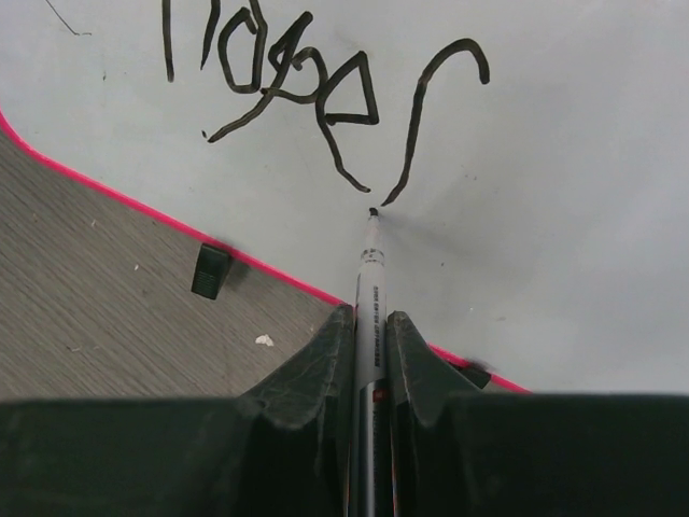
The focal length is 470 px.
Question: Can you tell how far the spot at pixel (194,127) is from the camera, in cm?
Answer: 19.4 cm

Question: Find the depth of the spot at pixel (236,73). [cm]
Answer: 17.1 cm

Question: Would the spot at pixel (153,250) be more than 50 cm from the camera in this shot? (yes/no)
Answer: no

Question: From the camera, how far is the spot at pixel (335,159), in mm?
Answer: 180 mm

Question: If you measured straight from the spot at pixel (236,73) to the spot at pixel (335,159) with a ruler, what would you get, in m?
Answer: 0.046 m

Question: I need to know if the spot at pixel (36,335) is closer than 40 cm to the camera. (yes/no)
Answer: yes

